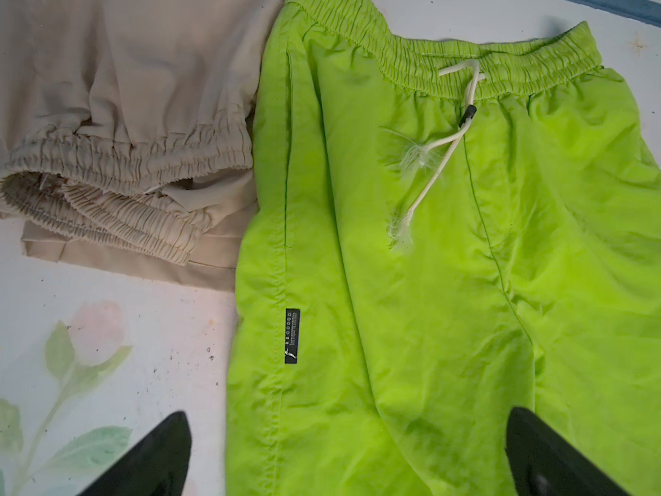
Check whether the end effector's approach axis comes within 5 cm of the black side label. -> no
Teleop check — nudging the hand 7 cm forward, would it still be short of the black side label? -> yes
